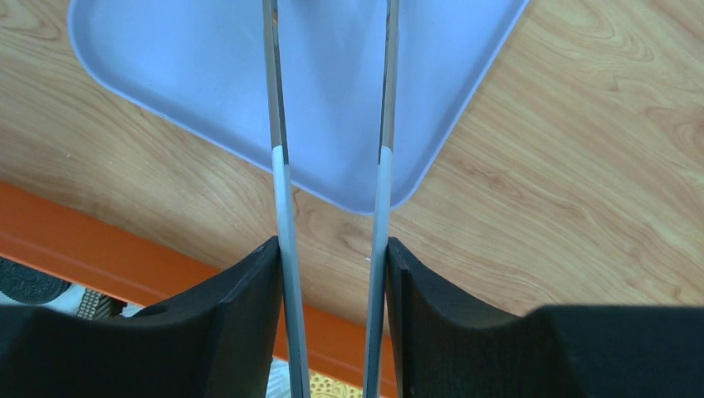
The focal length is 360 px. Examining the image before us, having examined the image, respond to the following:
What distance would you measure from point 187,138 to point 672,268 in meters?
0.36

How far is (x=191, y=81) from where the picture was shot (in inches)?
8.44

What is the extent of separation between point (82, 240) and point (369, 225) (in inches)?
6.91

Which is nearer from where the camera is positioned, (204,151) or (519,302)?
(204,151)

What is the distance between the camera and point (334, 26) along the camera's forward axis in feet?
0.69

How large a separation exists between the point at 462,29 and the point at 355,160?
10.2 cm

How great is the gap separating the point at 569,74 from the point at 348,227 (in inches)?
6.85

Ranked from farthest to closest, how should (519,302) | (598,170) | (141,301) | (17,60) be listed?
1. (519,302)
2. (598,170)
3. (17,60)
4. (141,301)

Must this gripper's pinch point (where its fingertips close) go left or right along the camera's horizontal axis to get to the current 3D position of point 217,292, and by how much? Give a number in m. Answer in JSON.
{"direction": "left", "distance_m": 0.026}

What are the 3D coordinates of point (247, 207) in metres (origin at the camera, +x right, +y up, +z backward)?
(-0.067, -0.007, -0.238)

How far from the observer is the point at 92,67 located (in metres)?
0.20

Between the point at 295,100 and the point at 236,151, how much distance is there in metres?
0.05

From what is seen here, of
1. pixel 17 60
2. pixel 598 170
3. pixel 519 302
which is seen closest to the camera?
pixel 17 60

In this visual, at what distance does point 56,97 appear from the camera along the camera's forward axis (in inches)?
8.47

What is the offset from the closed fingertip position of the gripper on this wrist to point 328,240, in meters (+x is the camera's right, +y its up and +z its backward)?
(-0.008, -0.011, -0.097)

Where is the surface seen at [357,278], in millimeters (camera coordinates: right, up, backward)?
(6, -58, -254)

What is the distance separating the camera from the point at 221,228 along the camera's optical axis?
24.0 cm

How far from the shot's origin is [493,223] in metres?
0.25

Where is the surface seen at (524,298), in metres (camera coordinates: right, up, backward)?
(0.131, -0.076, -0.266)

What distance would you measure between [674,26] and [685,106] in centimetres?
5.3

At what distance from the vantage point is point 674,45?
0.740 feet

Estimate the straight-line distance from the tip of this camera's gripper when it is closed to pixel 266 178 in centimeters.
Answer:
10.2

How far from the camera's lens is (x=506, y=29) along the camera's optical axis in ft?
0.68

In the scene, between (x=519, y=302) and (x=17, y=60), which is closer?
(x=17, y=60)

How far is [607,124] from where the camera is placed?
23.6cm

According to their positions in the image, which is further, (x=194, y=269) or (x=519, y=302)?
(x=519, y=302)

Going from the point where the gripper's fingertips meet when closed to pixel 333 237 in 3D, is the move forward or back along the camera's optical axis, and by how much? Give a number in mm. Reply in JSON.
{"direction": "forward", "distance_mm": 97}
